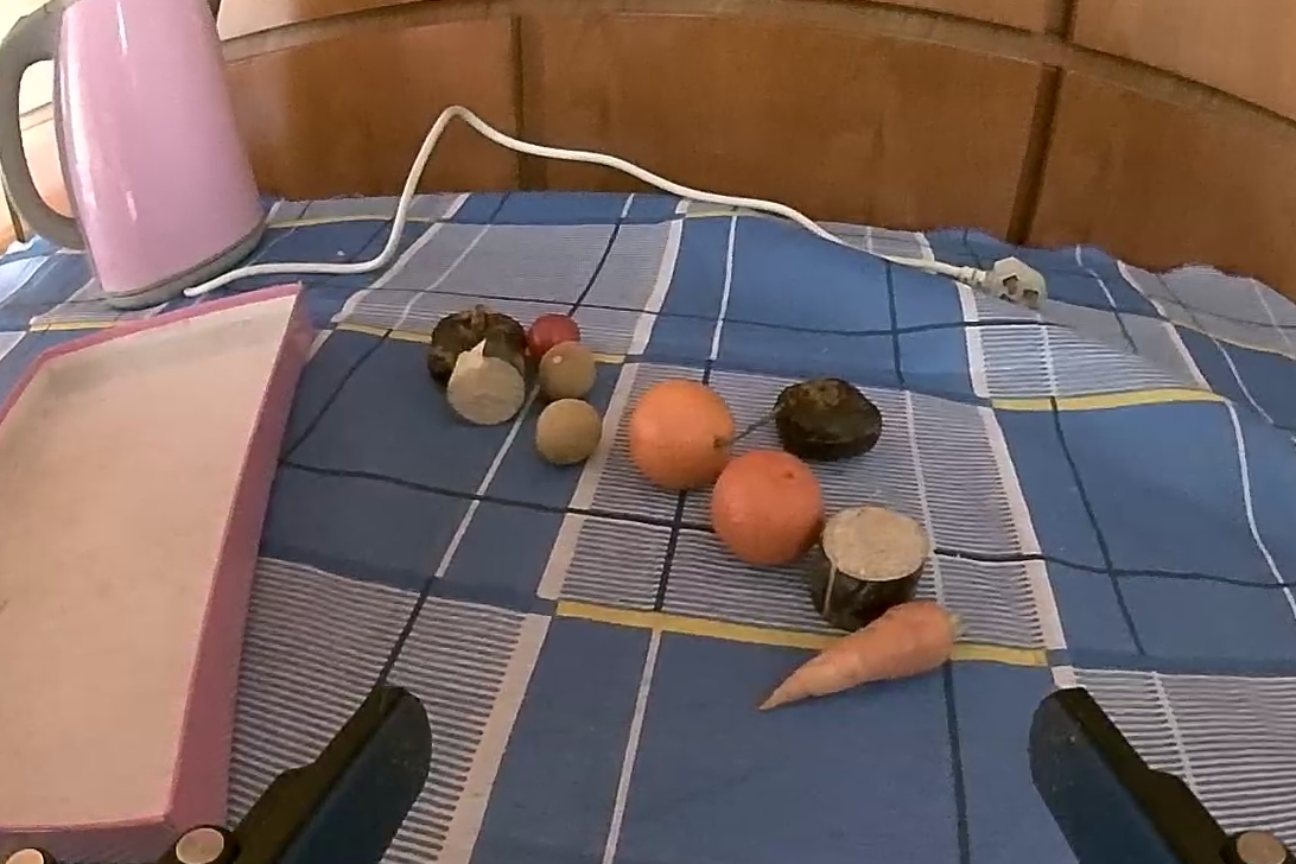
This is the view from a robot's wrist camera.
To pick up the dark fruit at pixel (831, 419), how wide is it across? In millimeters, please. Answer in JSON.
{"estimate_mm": 45}
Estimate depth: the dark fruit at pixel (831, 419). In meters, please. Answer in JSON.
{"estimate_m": 0.287}
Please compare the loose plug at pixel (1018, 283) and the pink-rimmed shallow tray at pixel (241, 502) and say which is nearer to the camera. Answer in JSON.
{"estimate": "pink-rimmed shallow tray"}
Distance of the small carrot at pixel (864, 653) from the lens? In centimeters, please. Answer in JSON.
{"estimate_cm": 20.5}
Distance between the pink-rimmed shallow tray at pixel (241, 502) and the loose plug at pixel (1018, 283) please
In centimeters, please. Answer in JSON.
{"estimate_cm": 41.0}
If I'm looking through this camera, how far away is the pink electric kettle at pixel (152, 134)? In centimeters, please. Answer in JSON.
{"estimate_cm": 32.2}
